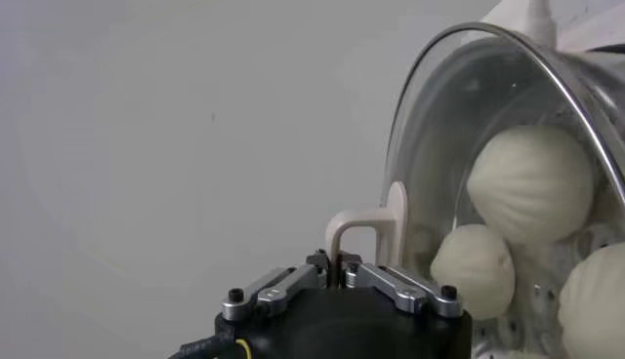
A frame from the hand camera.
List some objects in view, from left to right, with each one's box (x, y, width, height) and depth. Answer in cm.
1. white steamed bun: [431, 224, 84, 96]; 24.9 cm
2. white steamed bun: [467, 126, 127, 118]; 18.6 cm
3. white steamed bun: [559, 243, 66, 116]; 13.0 cm

